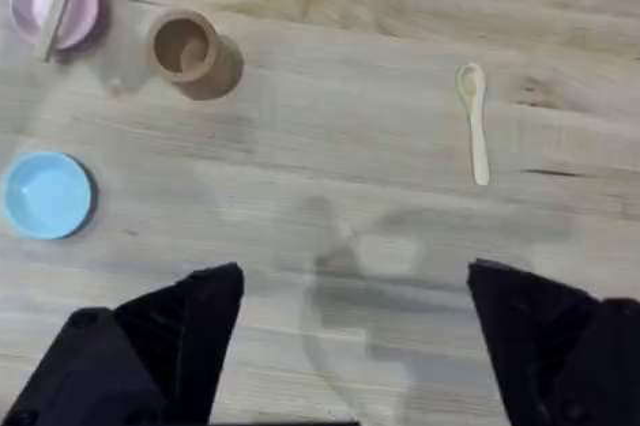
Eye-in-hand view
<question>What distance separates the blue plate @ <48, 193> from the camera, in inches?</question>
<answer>17.7 inches</answer>
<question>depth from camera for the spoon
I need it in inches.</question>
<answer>18.0 inches</answer>
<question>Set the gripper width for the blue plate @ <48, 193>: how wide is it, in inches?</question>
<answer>3.3 inches</answer>
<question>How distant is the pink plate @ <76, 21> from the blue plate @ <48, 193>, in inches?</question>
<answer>6.2 inches</answer>
